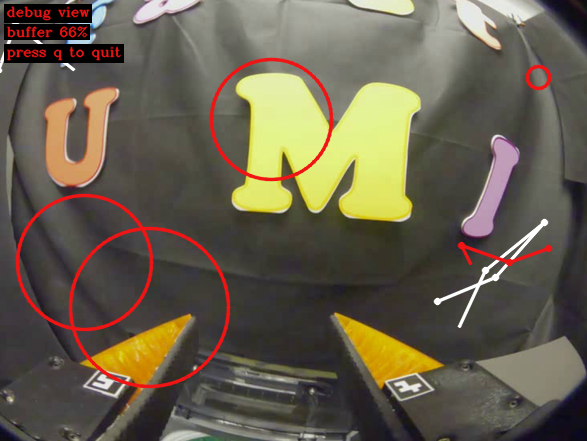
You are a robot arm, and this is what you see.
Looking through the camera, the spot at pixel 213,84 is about four hundred twenty-six millimetres away.
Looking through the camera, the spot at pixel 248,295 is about five hundred sixty-one millimetres away.
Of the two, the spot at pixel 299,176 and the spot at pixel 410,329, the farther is the spot at pixel 410,329.
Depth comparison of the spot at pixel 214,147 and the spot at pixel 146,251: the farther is the spot at pixel 146,251.
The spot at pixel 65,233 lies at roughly five hundred seventeen millimetres from the camera.
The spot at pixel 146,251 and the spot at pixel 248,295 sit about two hundred seventy-one millimetres from each other.
